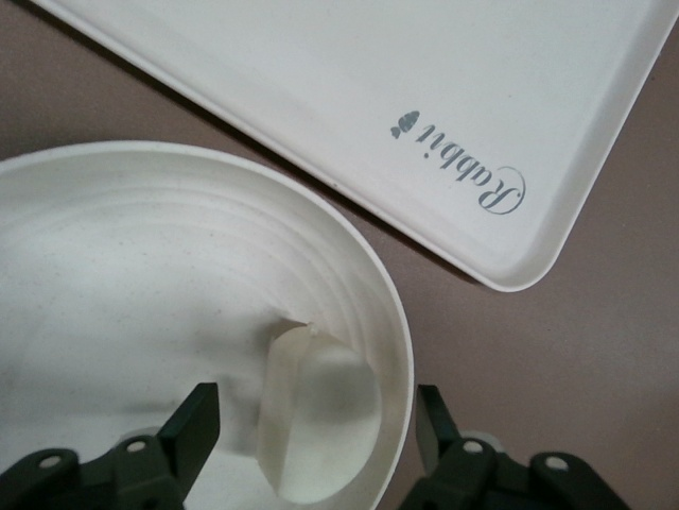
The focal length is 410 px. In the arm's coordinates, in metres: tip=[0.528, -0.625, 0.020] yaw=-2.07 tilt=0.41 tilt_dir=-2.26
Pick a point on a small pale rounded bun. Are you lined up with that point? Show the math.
Small pale rounded bun: at (317, 419)
Spot straight below the gripper: (317, 415)
Offset right in the picture ~ -0.004 m
Offset up in the picture ~ 0.008 m
Picture right, in the arm's axes = (cos(yaw), sin(yaw)) = (cos(-2.07), sin(-2.07)) = (-0.479, -0.878)
Picture up, in the arm's axes = (-sin(yaw), cos(yaw)) = (0.878, -0.479)
Move = offset right * picture right + offset up * picture up = -0.004 * (-0.479, -0.878) + 0.008 * (0.878, -0.479) = (0.009, 0.000) m
Goal = tip + move = (0.528, -0.625) + (0.009, 0.000) = (0.537, -0.625) m
Length of the move = sqrt(0.009**2 + 0.000**2) = 0.009 m
Lined up (within 0.02 m)? 0.009 < 0.02, so yes
